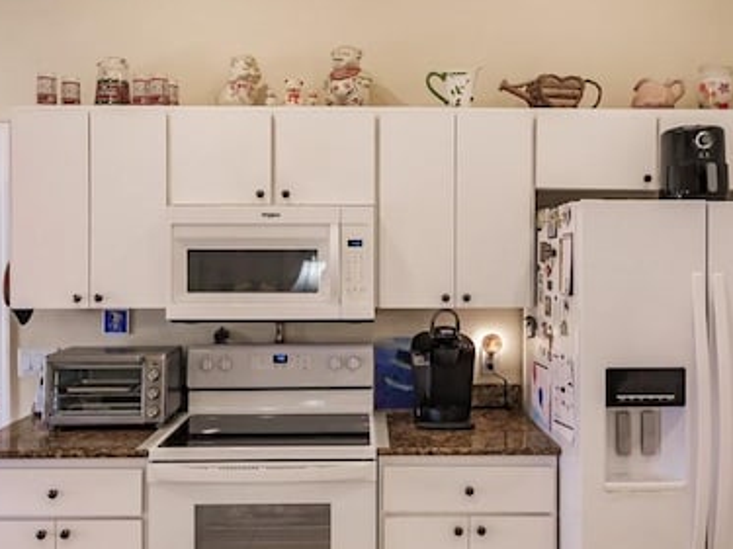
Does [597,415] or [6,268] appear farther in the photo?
[6,268]

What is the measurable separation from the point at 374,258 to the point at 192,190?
0.73 meters

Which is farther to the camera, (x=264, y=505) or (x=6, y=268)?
(x=6, y=268)

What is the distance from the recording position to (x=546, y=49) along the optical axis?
2999 mm

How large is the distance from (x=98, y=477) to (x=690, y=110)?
8.27 ft

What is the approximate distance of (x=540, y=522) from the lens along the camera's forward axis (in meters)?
2.36

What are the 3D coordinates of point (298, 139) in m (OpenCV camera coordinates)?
(-0.25, -0.50, 2.67)

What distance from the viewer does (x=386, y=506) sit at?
2387 millimetres

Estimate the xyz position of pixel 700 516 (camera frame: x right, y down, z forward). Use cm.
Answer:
(100, 72, 207)

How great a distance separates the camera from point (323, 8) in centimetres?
302

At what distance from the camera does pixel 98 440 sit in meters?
2.52

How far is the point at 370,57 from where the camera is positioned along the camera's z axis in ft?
9.88

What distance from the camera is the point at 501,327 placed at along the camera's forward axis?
9.87 ft

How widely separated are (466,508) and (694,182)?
1.36 m

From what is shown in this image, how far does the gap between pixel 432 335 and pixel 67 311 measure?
1574 mm

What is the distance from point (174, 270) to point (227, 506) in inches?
33.4

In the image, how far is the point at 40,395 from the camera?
9.53 ft

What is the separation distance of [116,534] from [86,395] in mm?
538

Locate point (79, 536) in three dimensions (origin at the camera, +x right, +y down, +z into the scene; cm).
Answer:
(-94, 86, 240)

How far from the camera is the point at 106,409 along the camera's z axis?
2666 mm

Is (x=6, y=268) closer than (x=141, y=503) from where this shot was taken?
No
